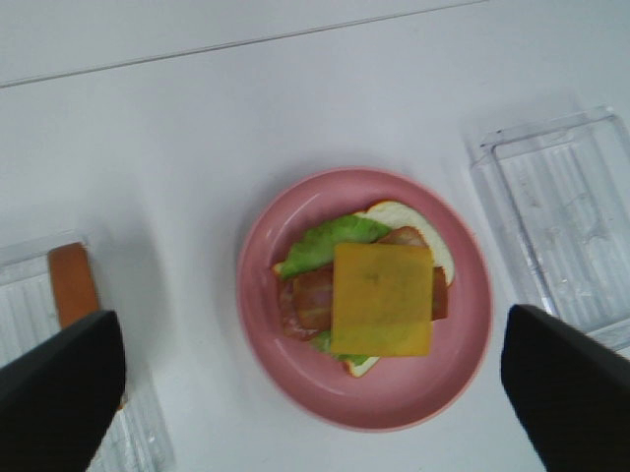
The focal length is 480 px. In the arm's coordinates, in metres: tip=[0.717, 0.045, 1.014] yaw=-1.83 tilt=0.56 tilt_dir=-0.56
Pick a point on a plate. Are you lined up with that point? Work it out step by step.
Plate: pixel (404, 390)
Going straight down, the gripper lands at: (243, 312)
Error right in the image ~ 0.131 m
Error up in the image ~ -0.060 m
Image right, in the arm's axes = (cos(yaw), sin(yaw)) = (cos(-1.83), sin(-1.83)) = (-0.256, -0.967)
Image up, in the arm's axes = (-sin(yaw), cos(yaw)) = (0.967, -0.256)
Move = error right * image right + error up * image up = 0.131 * (-0.256, -0.967) + (-0.060) * (0.967, -0.256) = (-0.092, -0.111) m
New position = tip + move = (0.717, 0.045) + (-0.092, -0.111) = (0.625, -0.066) m
Length of the move = sqrt((-0.092)**2 + (-0.111)**2) = 0.144 m
Lined up (within 0.02 m)? 0.144 >= 0.02, so no
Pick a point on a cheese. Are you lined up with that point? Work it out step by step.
Cheese: pixel (384, 280)
Going straight down, the gripper lands at: (243, 312)
Error right in the image ~ 0.108 m
Error up in the image ~ 0.026 m
Image right, in the arm's axes = (cos(yaw), sin(yaw)) = (cos(-1.83), sin(-1.83)) = (-0.256, -0.967)
Image up, in the arm's axes = (-sin(yaw), cos(yaw)) = (0.967, -0.256)
Move = error right * image right + error up * image up = 0.108 * (-0.256, -0.967) + 0.026 * (0.967, -0.256) = (-0.003, -0.111) m
New position = tip + move = (0.717, 0.045) + (-0.003, -0.111) = (0.714, -0.066) m
Length of the move = sqrt((-0.003)**2 + (-0.111)**2) = 0.111 m
Lined up (within 0.02 m)? 0.111 >= 0.02, so no
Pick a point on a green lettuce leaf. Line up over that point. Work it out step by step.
Green lettuce leaf: pixel (311, 253)
Going straight down, the gripper lands at: (243, 312)
Error right in the image ~ 0.052 m
Error up in the image ~ 0.047 m
Image right, in the arm's axes = (cos(yaw), sin(yaw)) = (cos(-1.83), sin(-1.83)) = (-0.256, -0.967)
Image up, in the arm's axes = (-sin(yaw), cos(yaw)) = (0.967, -0.256)
Move = error right * image right + error up * image up = 0.052 * (-0.256, -0.967) + 0.047 * (0.967, -0.256) = (0.032, -0.062) m
New position = tip + move = (0.717, 0.045) + (0.032, -0.062) = (0.749, -0.017) m
Length of the move = sqrt(0.032**2 + (-0.062)**2) = 0.070 m
Already lined up (within 0.02 m)? 0.070 >= 0.02, so no
